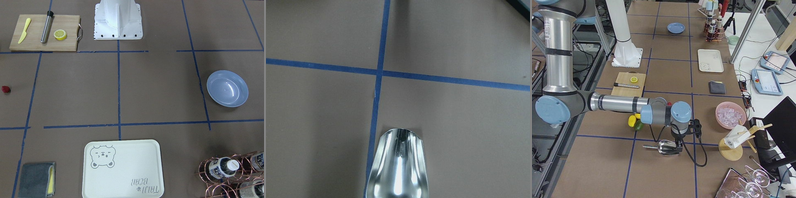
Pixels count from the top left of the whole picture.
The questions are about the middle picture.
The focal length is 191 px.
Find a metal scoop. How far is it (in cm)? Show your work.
Location: (398, 169)
Edges: (373, 163), (425, 163)
Size in the image = 425 - 373 = 52 px
Physical size ≈ 8.9 cm
Distance = focal length × physical size / size in the image = 191 × 8.9 / 52 = 32.7 cm
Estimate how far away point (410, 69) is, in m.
0.34
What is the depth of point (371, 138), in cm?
33.7
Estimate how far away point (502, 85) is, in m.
0.34
